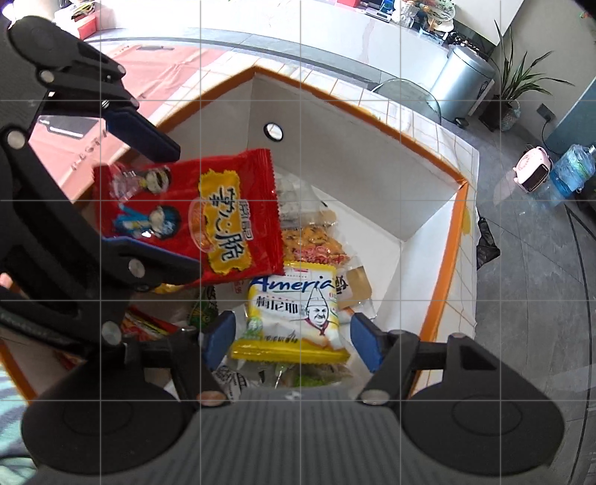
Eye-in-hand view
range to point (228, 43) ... 121.0 centimetres
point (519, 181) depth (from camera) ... 112.2 centimetres
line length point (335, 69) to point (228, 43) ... 61.7 centimetres
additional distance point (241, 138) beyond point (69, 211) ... 21.0 centimetres
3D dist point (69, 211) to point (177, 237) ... 9.2 centimetres
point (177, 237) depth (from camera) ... 15.4 centimetres
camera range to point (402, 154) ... 21.1 centimetres
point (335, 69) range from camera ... 122.2 centimetres
